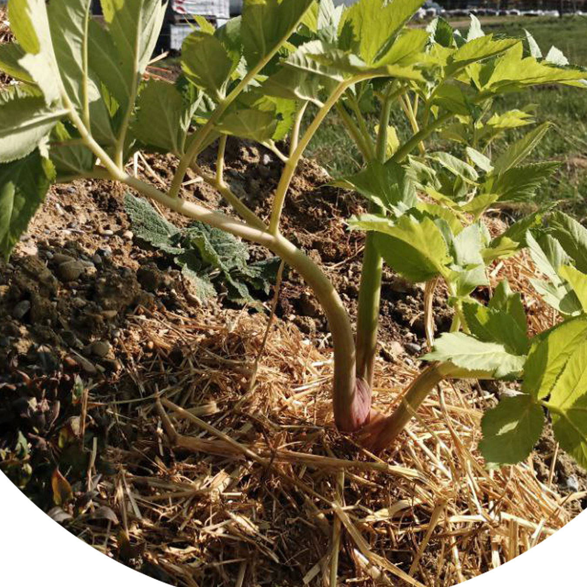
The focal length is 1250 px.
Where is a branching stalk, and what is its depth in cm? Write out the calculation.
Position in the image: (303, 145)
Endpoints: (268, 229), (359, 74)
Size in the image = √((359 - 268)² + (229 - 74)²) = 180 px
True size ≈ 19.3 cm
Distance = focal length × true size / size in the image = 1250 × 19.3 / 180 = 134.0 cm
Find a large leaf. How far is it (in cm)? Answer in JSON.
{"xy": [136, 4], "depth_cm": 121.1}
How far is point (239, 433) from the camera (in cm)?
159.9
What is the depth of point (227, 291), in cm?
187.4
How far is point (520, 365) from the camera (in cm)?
122.1
